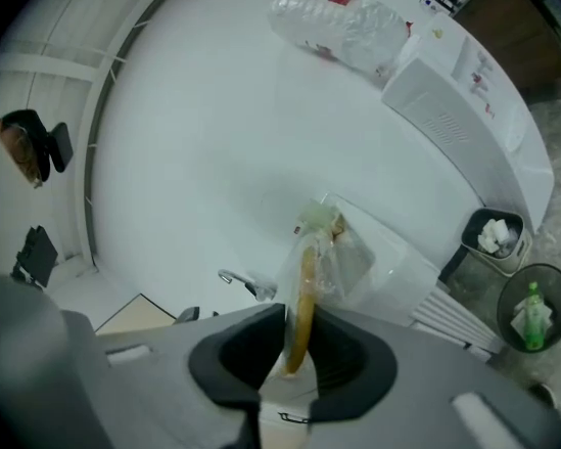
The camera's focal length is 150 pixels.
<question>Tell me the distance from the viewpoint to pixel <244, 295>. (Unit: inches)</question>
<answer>30.6 inches</answer>
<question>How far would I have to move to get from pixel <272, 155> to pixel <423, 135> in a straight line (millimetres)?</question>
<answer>588 millimetres</answer>
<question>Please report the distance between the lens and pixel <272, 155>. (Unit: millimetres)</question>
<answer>552 millimetres</answer>
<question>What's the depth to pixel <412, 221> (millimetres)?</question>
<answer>490 millimetres</answer>
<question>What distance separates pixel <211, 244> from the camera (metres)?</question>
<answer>0.729 metres</answer>
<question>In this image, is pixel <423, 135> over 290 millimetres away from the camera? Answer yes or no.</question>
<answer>yes</answer>
